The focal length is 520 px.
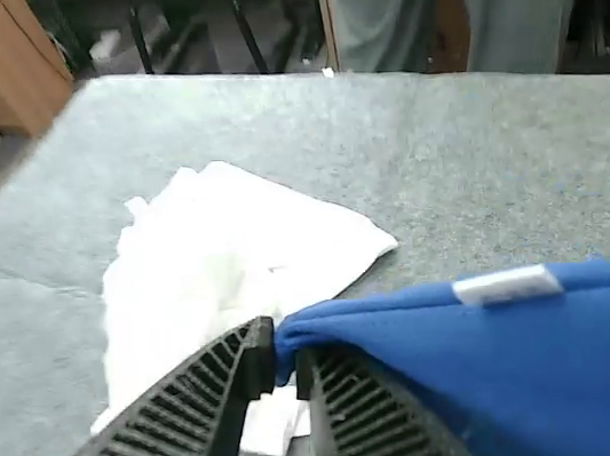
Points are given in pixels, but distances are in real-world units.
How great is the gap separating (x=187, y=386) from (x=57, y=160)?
1.618 ft

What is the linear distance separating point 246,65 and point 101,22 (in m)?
0.713

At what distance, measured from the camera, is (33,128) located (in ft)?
5.960

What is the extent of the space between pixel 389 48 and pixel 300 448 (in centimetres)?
78.5

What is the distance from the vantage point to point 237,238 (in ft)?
1.300

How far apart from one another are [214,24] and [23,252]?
1.676 m

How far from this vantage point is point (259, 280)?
14.73 inches

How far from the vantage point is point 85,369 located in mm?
372

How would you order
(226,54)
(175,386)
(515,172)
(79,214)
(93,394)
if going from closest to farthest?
(175,386)
(93,394)
(515,172)
(79,214)
(226,54)

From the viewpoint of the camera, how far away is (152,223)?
0.422m

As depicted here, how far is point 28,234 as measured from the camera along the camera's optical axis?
0.471m

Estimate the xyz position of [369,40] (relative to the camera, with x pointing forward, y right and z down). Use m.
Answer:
(0.934, 0.113, -0.332)

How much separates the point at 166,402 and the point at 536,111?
432mm

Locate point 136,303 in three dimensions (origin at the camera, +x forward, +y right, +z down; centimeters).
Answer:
(34.3, -11.1, 5.0)

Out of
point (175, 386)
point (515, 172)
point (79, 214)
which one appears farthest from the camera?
point (79, 214)

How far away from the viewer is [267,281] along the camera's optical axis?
1.227ft

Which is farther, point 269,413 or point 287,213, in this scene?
point 287,213

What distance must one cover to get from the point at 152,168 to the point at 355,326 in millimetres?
415

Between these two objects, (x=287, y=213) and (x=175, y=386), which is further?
(x=287, y=213)

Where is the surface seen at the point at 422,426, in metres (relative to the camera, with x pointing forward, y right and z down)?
(0.088, 0.020, 0.034)

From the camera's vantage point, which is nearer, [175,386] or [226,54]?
[175,386]

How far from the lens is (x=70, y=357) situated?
382mm

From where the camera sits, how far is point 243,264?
0.379m
